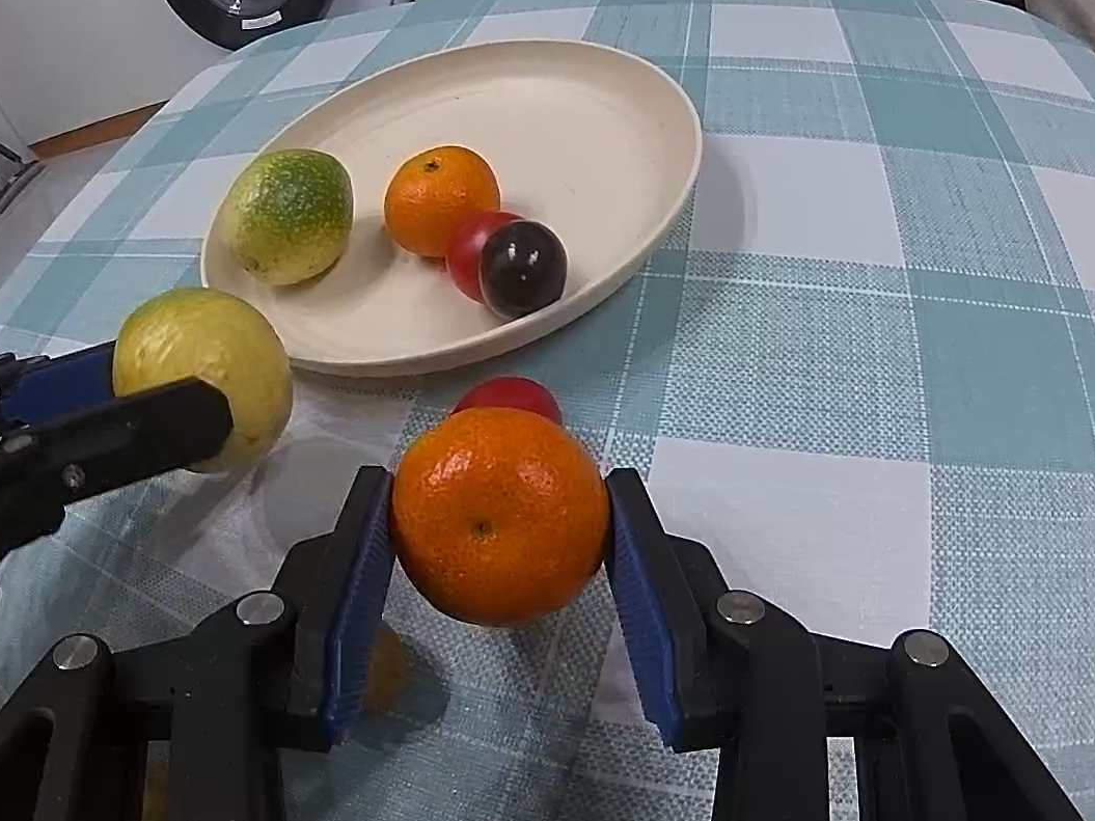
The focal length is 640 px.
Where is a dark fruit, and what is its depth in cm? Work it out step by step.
Location: (521, 265)
Edges: (523, 220), (523, 315)
Apparent size = 315 − 220 = 95 px
Actual size ≈ 2.5 cm
Distance = focal length × actual size / apparent size = 640 × 2.5 / 95 = 16.8 cm
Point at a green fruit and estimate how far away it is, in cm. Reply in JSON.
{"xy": [285, 213], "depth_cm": 20.8}
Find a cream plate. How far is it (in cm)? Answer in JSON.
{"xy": [591, 138], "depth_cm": 25.3}
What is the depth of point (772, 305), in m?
0.184
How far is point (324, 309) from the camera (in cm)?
22.7
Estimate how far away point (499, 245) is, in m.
0.169
